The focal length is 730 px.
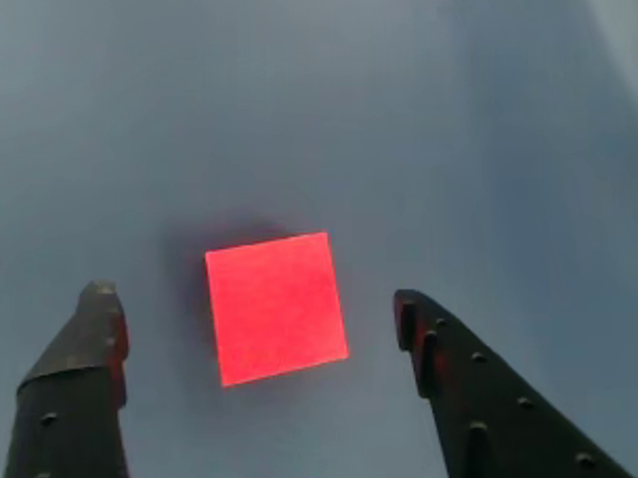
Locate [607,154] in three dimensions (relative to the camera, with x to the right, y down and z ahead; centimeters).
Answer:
(10.4, -3.1, 26.3)

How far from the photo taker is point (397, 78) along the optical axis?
245 mm

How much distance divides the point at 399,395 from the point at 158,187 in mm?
97

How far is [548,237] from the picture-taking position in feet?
0.825

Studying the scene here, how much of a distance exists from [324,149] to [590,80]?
10.8 cm

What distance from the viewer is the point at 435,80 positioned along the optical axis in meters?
0.249

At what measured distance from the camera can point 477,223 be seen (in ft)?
0.804

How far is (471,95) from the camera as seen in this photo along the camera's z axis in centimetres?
25.2

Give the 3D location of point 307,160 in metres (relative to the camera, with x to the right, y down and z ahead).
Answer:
(-0.004, -0.025, 0.232)

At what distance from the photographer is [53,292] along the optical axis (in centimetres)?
20.7

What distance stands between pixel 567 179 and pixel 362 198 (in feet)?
0.253

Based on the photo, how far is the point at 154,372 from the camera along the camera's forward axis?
8.29 inches

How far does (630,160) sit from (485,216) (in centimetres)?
6.4

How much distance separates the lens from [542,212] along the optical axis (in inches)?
9.94

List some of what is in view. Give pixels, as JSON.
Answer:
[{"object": "red cube", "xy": [273, 305]}]
